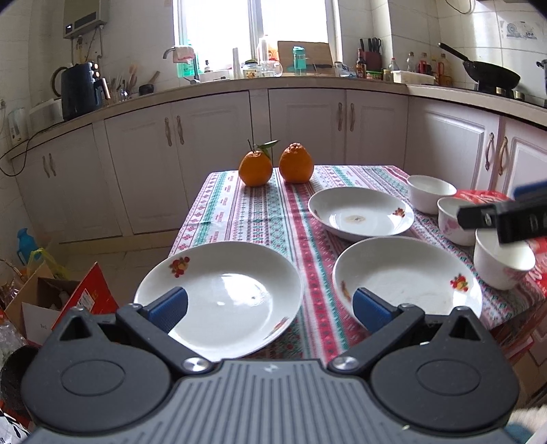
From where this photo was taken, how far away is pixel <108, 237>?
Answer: Estimated at 131.9 cm.
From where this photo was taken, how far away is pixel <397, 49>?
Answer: Estimated at 113.3 cm.
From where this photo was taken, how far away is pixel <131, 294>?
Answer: Estimated at 107.9 cm.
